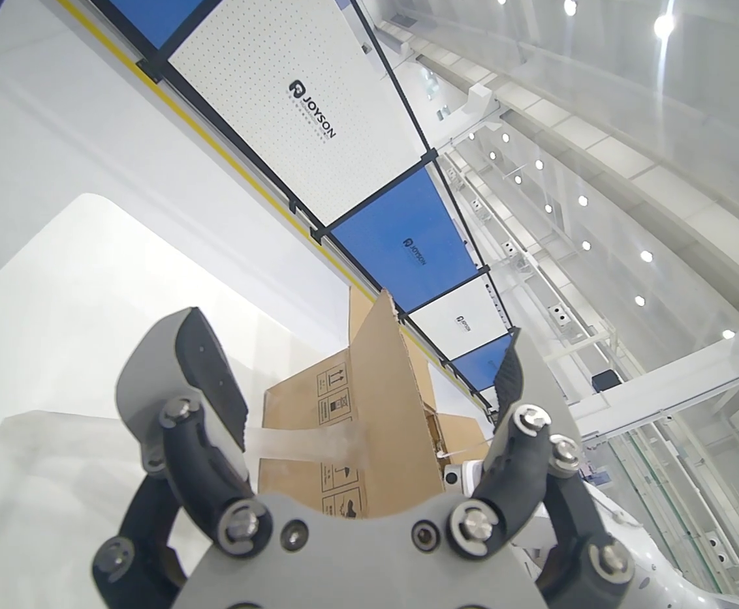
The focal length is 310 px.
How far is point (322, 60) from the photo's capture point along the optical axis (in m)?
1.82

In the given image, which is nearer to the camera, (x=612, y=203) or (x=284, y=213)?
(x=284, y=213)

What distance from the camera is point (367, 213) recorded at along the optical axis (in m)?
2.59

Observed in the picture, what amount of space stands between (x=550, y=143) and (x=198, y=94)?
32.699 feet

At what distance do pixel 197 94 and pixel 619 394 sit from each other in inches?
299.39

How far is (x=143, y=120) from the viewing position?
4.719ft

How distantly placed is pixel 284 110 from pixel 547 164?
9.52 meters

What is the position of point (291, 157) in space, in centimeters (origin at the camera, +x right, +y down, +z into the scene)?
(-54.3, -102.9, 217.5)

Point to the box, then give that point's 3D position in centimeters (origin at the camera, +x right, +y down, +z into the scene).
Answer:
[316,403], at (-6.5, 12.1, 37.5)

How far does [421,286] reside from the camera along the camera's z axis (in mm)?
3310

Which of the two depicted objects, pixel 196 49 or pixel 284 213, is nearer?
pixel 196 49

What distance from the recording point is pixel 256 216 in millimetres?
1944

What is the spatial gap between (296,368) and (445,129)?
10.63m

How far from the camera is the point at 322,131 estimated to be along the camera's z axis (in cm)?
208.9

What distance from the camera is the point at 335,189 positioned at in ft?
7.86

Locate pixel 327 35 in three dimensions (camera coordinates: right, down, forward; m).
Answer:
(-0.241, -1.530, 1.746)

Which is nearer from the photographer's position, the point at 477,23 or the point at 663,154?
the point at 663,154

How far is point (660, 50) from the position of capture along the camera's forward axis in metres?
5.54
